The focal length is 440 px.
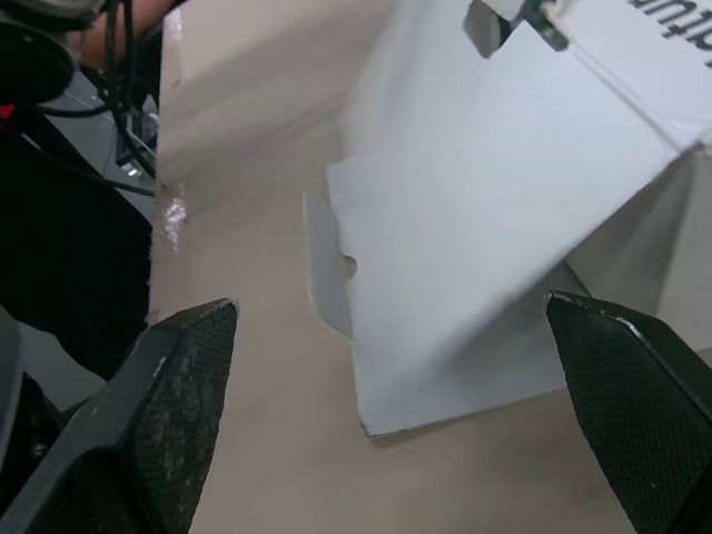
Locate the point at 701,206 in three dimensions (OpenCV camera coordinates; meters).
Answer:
(0.067, -0.012, 0.083)

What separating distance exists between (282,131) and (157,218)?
0.10 m

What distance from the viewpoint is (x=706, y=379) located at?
0.06 meters

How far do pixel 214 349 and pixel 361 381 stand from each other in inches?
3.03

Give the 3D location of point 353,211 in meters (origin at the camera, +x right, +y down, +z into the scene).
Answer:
(-0.001, -0.027, 0.205)

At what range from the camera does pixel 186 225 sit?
10.12 inches

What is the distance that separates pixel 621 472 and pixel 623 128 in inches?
2.49

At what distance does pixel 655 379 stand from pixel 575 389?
0.02 metres

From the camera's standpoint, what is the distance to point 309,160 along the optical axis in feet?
0.79

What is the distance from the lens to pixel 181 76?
0.40m

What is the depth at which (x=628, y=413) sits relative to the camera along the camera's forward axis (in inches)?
2.78

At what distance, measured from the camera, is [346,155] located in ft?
0.76

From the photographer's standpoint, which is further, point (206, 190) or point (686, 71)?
point (206, 190)

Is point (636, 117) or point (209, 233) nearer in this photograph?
point (636, 117)

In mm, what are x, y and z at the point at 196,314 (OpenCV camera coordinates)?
(-30, 8, 82)

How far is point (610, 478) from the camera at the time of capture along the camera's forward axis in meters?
0.07

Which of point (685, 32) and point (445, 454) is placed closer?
point (685, 32)

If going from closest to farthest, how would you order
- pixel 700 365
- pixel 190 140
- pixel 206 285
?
pixel 700 365, pixel 206 285, pixel 190 140

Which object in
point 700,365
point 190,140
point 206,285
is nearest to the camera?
point 700,365

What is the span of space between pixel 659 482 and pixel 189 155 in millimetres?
312

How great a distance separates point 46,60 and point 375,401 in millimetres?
282

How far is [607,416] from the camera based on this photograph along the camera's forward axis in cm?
7.6

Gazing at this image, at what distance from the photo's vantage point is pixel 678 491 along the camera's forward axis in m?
0.06
